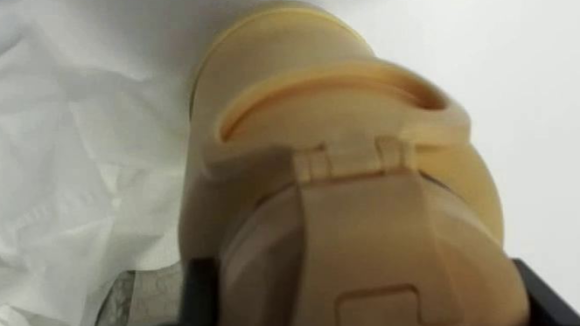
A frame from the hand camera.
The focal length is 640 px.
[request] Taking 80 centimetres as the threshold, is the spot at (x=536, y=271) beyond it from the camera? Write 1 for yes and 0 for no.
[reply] 0
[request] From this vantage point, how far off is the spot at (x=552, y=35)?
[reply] Close to 42.4 centimetres.
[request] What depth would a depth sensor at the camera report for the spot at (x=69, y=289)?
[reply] I'd estimate 35.0 centimetres.
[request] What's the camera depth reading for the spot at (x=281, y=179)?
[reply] Its depth is about 13.6 centimetres.
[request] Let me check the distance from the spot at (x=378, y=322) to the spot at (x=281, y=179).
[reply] Around 3.6 centimetres.
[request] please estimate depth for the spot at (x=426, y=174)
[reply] The depth is 13.8 centimetres.
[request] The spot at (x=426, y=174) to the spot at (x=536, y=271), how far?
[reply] Approximately 39.7 centimetres.
